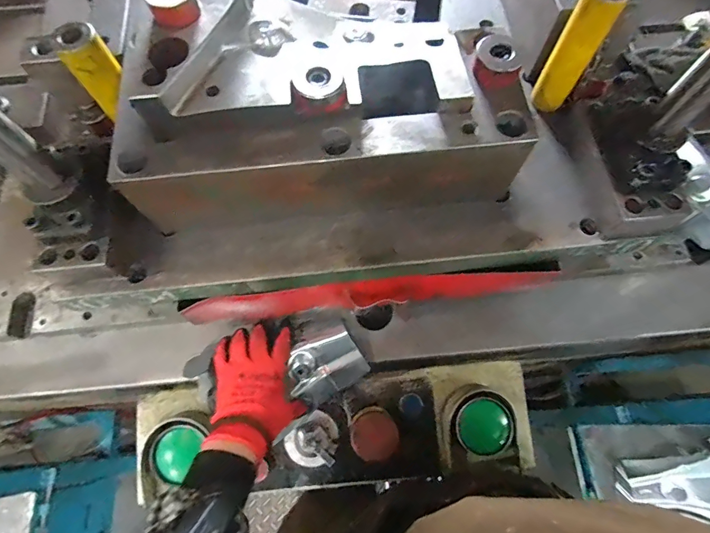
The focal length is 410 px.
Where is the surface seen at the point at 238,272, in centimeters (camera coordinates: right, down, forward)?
(-12.5, 0.7, 44.1)

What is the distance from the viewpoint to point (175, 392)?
1.767 feet

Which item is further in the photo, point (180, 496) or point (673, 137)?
point (673, 137)

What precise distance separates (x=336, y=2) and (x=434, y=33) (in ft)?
1.01

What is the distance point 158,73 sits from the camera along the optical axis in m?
0.33

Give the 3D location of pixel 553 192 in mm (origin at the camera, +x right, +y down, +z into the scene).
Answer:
(223, -83, 456)

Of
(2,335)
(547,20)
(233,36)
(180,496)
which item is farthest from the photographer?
(2,335)

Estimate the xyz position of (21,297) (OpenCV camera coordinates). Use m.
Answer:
(-0.439, 0.041, 0.542)

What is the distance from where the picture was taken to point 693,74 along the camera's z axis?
32.1cm

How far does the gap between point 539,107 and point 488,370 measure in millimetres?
335

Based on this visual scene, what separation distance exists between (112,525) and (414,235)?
2.963 feet

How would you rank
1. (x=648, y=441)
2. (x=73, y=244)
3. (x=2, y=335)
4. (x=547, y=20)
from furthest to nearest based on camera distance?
(x=648, y=441), (x=2, y=335), (x=547, y=20), (x=73, y=244)

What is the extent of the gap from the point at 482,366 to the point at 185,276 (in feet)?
1.25

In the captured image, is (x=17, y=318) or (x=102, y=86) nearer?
(x=102, y=86)

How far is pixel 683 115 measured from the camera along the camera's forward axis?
13.93 inches

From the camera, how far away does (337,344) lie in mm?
508

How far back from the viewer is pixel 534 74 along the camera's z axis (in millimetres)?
497

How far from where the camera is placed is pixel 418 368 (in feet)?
1.76

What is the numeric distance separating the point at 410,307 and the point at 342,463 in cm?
21.6

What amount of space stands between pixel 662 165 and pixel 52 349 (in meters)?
0.75

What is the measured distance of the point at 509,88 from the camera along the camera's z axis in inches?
14.40

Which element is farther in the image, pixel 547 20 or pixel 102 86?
pixel 547 20

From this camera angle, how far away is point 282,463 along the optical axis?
52.3 centimetres
